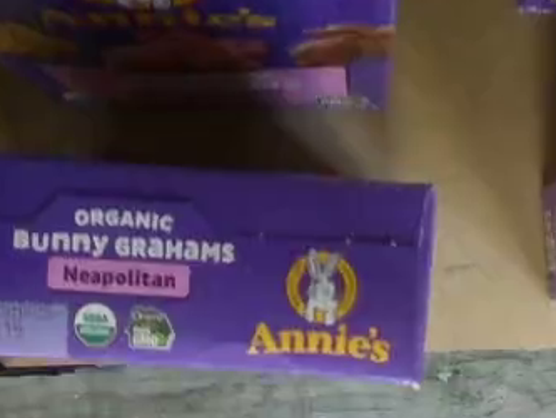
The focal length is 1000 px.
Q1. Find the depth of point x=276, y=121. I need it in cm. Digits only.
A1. 43.1

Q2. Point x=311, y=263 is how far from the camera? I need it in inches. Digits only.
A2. 8.7

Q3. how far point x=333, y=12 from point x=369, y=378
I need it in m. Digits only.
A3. 0.111

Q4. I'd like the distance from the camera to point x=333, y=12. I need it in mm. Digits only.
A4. 283

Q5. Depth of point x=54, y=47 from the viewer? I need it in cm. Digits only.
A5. 32.5

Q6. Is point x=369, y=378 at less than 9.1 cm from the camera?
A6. Nope.

